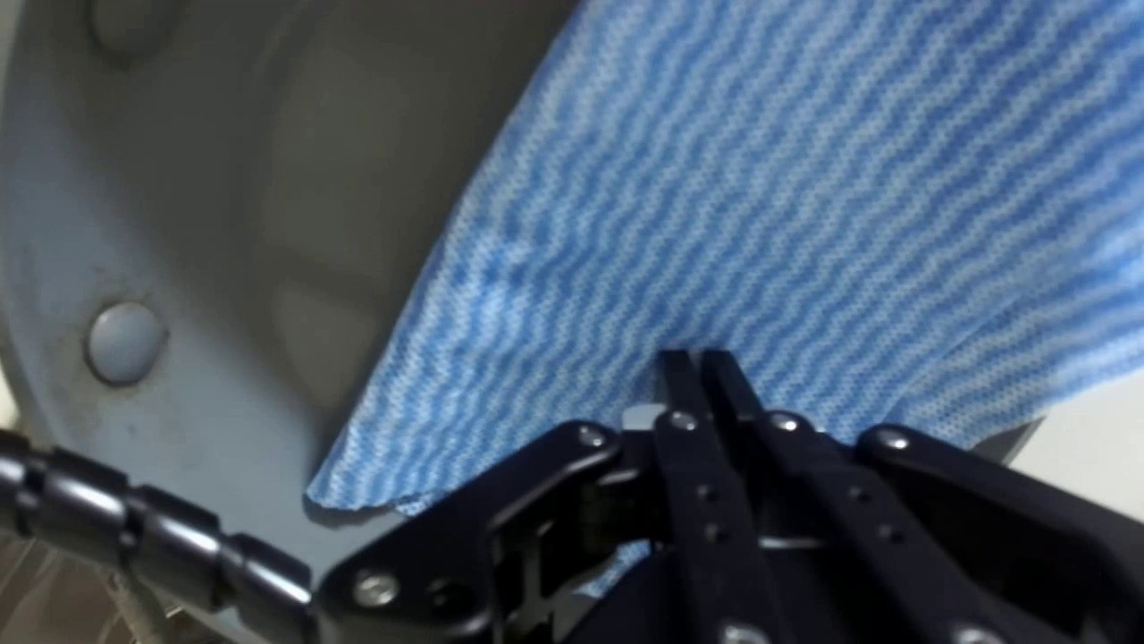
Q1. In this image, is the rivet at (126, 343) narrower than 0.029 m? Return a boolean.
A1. True

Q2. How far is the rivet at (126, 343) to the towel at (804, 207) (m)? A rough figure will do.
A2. About 0.14 m.

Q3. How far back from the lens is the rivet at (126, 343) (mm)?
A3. About 120 mm.

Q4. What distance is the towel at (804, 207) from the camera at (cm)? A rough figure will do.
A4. About 14 cm.

